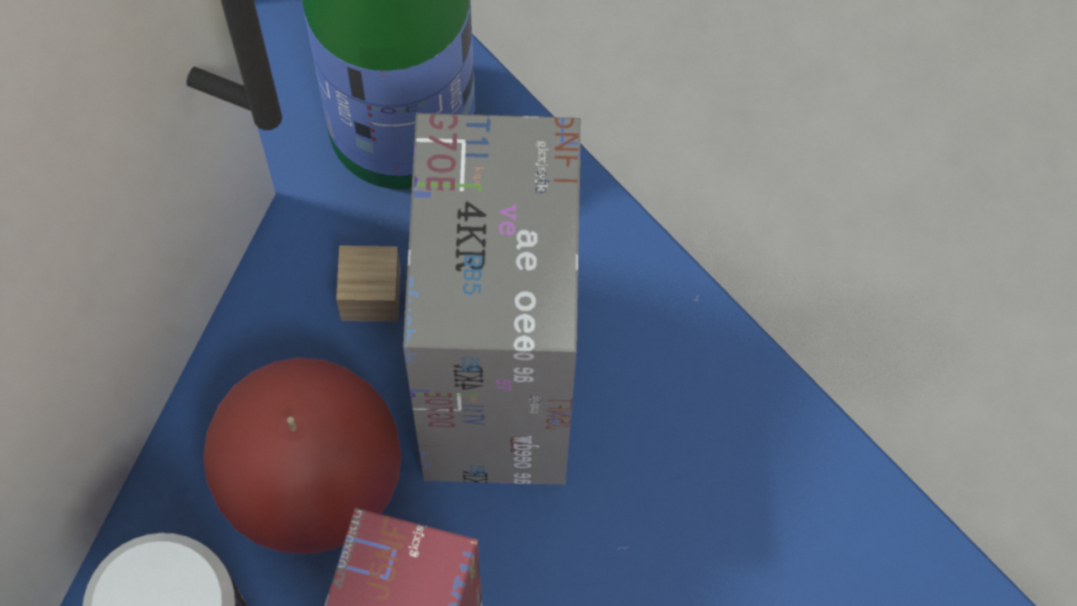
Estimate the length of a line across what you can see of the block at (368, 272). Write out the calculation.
Physical size: about 3.3 cm
Opposite edges: (367, 320), (369, 246)
Size in the image = sqrt((369 - 367)^2 + (320 - 246)^2) = 74 px
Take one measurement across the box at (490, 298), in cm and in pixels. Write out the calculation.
Physical size: about 6.0 cm
Opposite edges: (406, 296), (576, 301)
Size in the image = sqrt((576 - 406)^2 + (301 - 296)^2) = 170 px
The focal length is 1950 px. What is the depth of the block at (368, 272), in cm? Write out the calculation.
Depth = focal length * physical size / size in the image = 1950 * 3.3 / 74 = 87.0 cm
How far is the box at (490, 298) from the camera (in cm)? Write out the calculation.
Depth = focal length * physical size / size in the image = 1950 * 6.0 / 170 = 68.8 cm
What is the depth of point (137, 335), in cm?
77.2
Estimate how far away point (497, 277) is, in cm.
68.8
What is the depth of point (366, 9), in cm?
75.1
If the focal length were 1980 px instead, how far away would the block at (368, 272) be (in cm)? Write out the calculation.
Depth = focal length * physical size / size in the image = 1980 * 3.3 / 74 = 88.3 cm
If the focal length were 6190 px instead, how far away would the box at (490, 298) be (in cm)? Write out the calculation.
Depth = focal length * physical size / size in the image = 6190 * 6.0 / 170 = 218.5 cm
